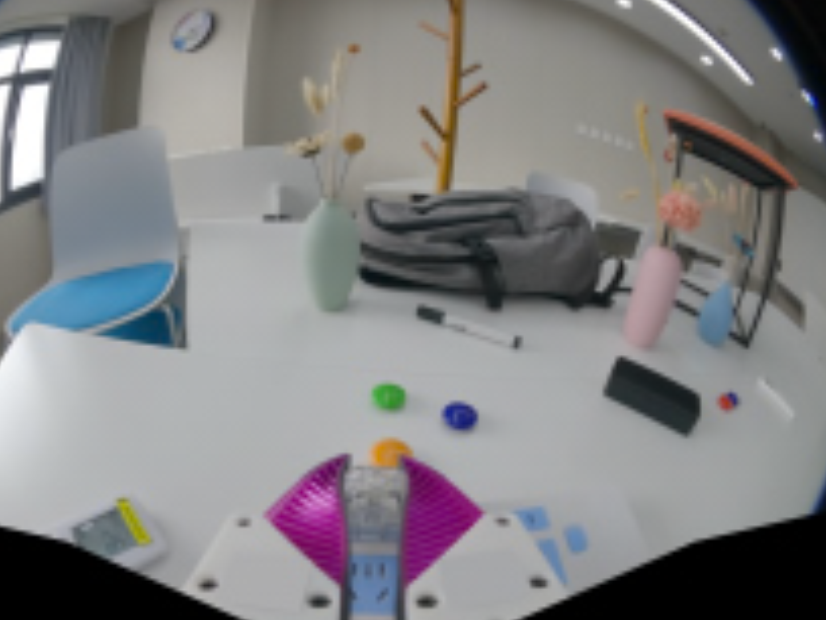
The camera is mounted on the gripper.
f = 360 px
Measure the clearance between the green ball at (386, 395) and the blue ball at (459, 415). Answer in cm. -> 3
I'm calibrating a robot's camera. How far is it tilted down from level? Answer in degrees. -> 25
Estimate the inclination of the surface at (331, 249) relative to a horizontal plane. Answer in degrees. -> 85
